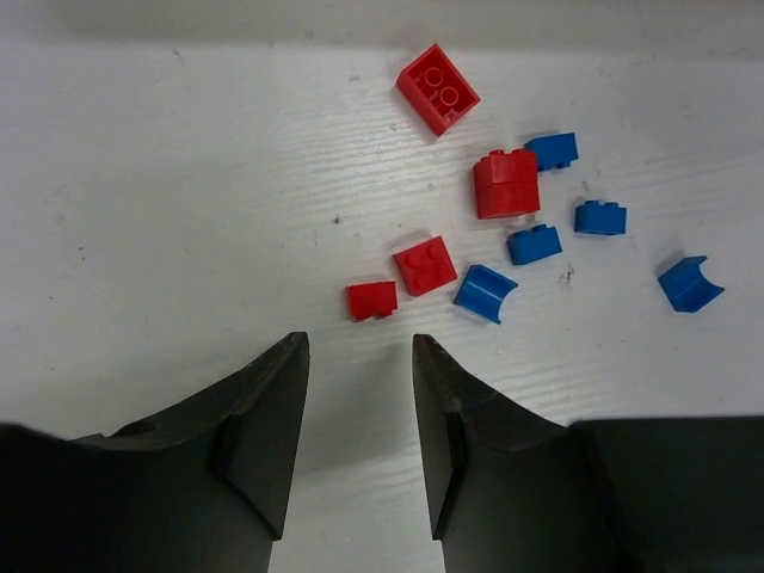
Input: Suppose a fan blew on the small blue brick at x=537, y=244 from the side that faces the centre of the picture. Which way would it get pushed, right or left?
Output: right
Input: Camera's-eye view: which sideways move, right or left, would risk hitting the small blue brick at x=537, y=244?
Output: right
